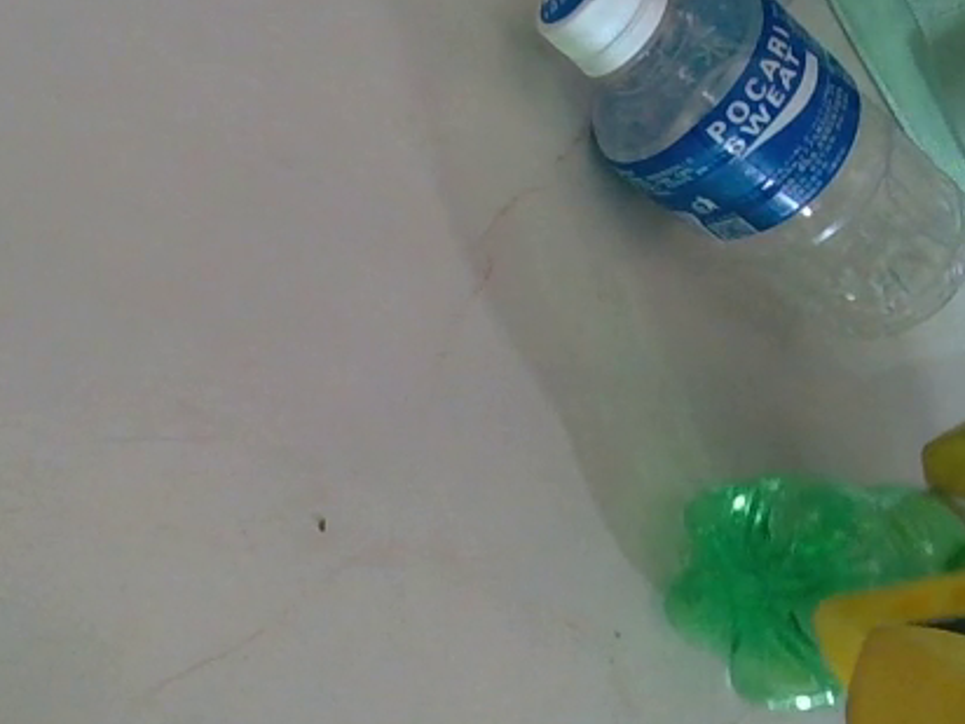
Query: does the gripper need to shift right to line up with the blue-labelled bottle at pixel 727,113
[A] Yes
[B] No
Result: [A]
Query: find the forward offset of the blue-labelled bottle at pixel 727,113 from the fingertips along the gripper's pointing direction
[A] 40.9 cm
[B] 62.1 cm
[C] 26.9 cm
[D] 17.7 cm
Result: [D]
